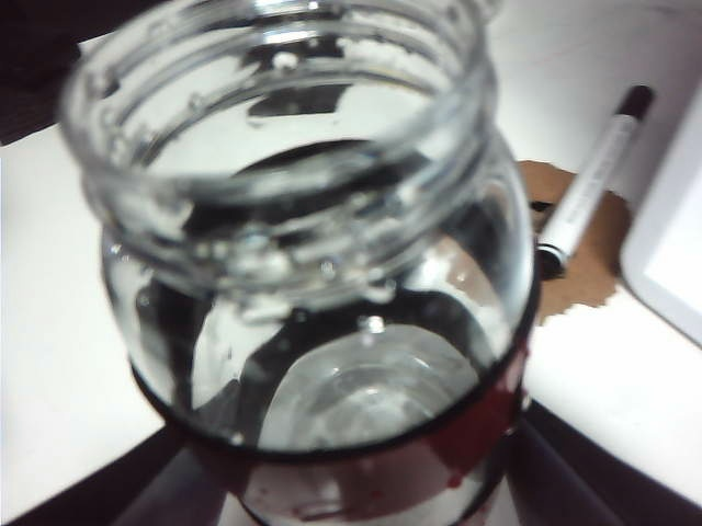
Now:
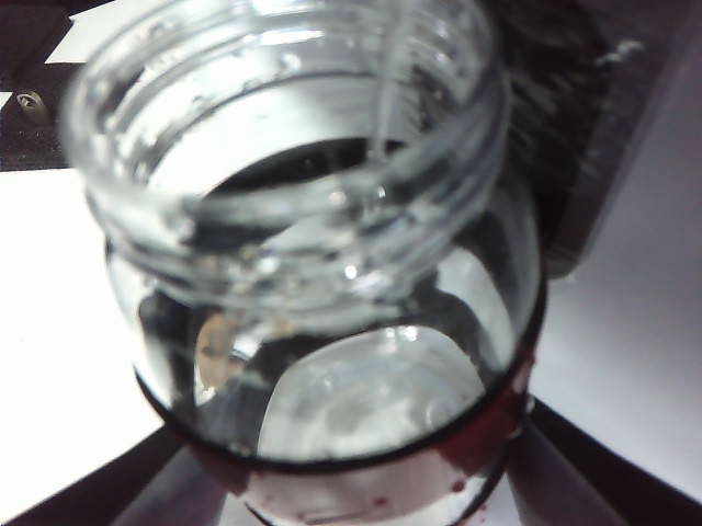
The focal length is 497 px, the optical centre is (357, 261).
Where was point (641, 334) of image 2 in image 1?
out of view
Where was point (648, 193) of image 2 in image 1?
out of view
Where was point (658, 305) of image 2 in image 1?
out of view
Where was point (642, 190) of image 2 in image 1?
out of view
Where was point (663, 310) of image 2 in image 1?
out of view
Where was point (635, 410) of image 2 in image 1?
out of view
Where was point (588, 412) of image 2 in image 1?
out of view
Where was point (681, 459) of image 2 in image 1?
out of view
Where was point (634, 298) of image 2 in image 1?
out of view
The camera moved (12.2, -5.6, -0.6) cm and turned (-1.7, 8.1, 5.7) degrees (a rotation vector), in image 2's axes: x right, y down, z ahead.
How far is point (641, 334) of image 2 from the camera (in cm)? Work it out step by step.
Match in image 1: out of view, so can't triangulate
Depth ≈ 25.9 cm
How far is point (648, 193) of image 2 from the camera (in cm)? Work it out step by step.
Match in image 1: out of view, so can't triangulate
Depth ≈ 31.4 cm
